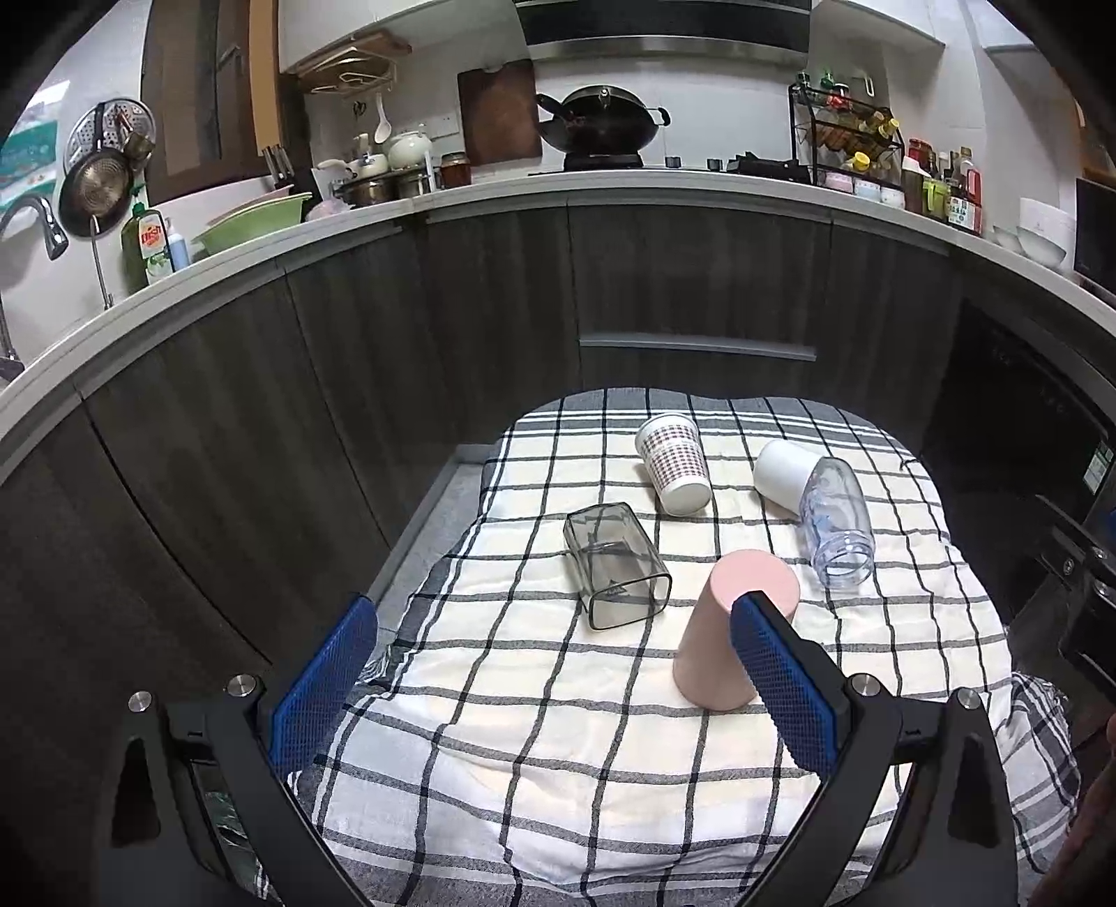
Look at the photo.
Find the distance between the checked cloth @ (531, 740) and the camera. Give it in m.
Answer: 0.260 meters
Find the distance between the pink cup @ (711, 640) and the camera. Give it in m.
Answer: 0.234 meters
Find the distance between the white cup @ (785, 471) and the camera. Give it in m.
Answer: 0.390 meters
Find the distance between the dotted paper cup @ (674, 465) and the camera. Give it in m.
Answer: 0.416 meters
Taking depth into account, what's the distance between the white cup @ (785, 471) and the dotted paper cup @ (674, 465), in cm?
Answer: 11.9 centimeters
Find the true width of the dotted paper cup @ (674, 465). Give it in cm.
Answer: 6.3 centimeters
